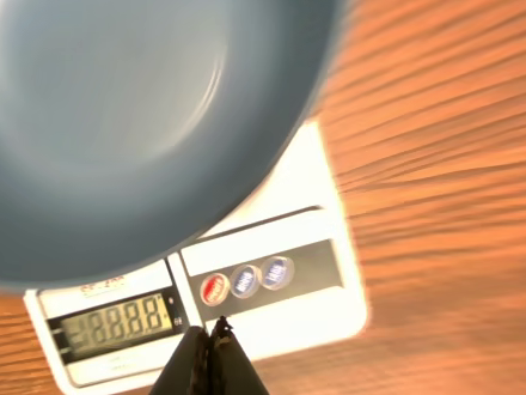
the display maximum length (inches): 2.0
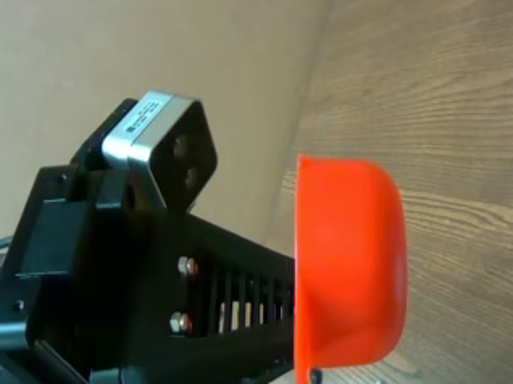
the orange-red scoop maximum length (inches): 2.2
